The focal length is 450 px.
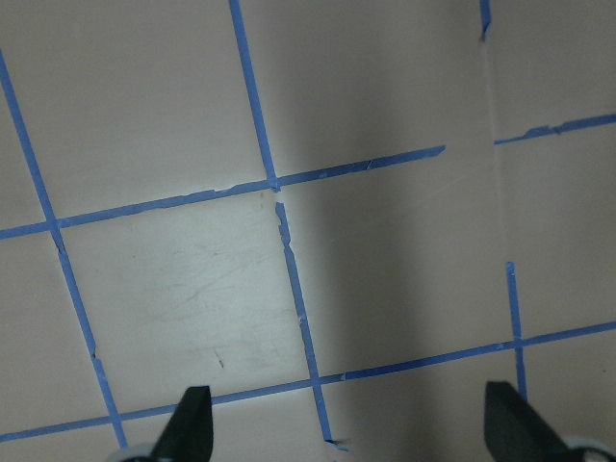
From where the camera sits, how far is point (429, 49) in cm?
45.0

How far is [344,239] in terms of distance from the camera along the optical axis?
49.6 cm

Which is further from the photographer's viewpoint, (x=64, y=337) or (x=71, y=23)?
(x=64, y=337)

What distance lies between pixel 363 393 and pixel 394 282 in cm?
14.4

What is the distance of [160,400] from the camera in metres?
0.54

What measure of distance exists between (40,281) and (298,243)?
28.9cm

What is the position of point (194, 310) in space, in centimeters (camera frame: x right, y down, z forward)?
(-13.7, 9.1, 51.1)

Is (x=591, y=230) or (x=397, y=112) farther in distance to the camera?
(x=591, y=230)

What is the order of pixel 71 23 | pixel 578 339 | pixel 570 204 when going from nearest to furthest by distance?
1. pixel 71 23
2. pixel 570 204
3. pixel 578 339

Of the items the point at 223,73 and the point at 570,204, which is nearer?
the point at 223,73

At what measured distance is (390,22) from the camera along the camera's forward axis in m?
0.44

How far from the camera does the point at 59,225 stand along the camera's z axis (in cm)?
48.3

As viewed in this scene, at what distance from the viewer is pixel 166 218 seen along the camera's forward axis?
484mm

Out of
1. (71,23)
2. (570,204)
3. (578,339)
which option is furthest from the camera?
(578,339)

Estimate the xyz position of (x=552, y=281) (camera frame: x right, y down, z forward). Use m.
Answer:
(0.272, 0.059, 0.514)

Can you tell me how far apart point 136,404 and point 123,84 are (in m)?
0.37

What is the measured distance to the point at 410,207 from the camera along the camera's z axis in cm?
48.9

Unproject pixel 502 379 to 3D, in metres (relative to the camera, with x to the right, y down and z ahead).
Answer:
(0.225, 0.179, 0.540)

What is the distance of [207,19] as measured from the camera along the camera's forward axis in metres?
0.44

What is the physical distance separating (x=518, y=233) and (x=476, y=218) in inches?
2.01

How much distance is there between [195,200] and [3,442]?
0.39 m

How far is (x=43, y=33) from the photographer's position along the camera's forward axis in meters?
0.43

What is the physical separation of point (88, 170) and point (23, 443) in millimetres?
351
